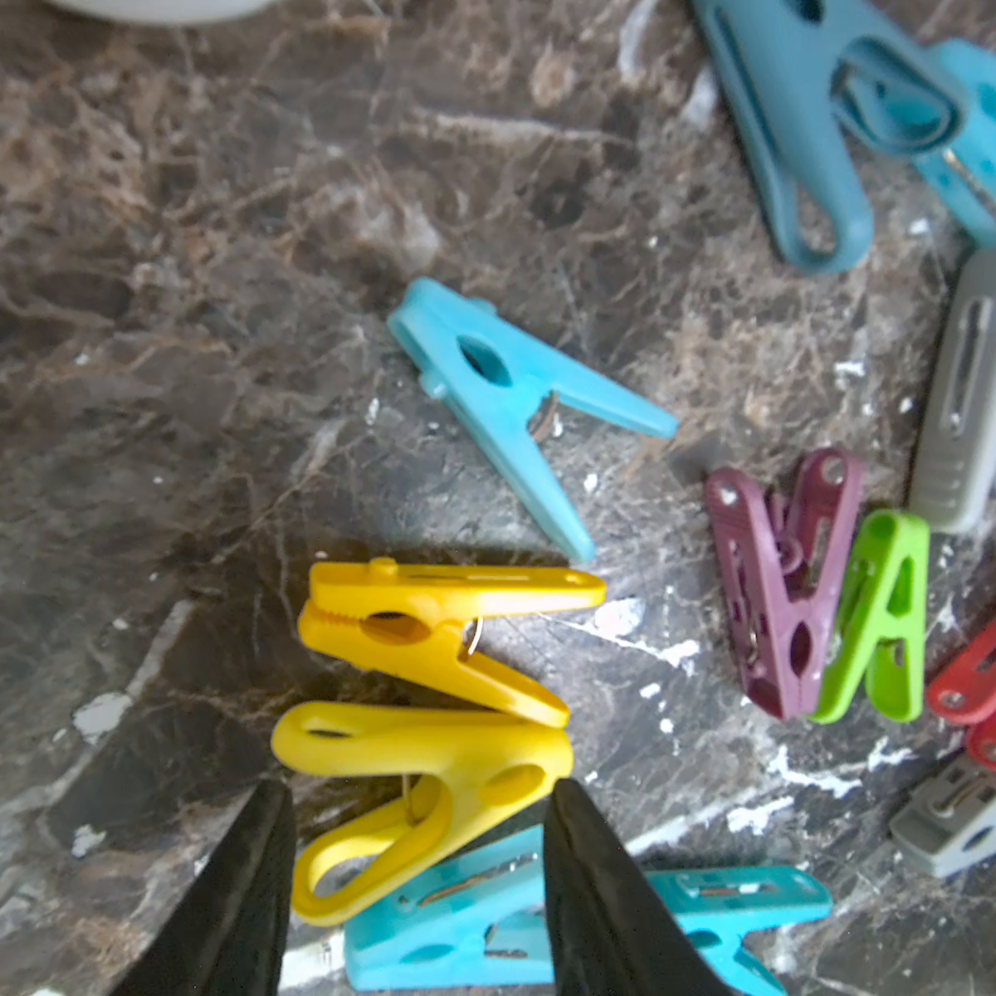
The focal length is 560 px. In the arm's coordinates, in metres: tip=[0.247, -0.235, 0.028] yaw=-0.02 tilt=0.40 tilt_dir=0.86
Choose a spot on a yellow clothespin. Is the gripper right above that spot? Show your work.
Yellow clothespin: at (427, 776)
Going straight down, the gripper lands at: (409, 794)
Offset right in the picture ≈ 0.005 m
Offset up in the picture ≈ -0.001 m
Picture right, in the arm's axes = (cos(yaw), sin(yaw)) = (cos(-0.02), sin(-0.02)) = (1.000, -0.020)
Picture up, in the arm's axes = (-sin(yaw), cos(yaw)) = (0.020, 1.000)
Move = offset right * picture right + offset up * picture up = 0.005 * (1.000, -0.020) + (-0.001) * (0.020, 1.000) = (0.005, -0.001) m
New position = tip + move = (0.247, -0.235) + (0.005, -0.001) = (0.252, -0.236) m
Distance to move = sqrt(0.005^2 + (-0.001)^2) = 0.005 m
Lined up (within 0.02 m)? 0.005 < 0.02, so yes
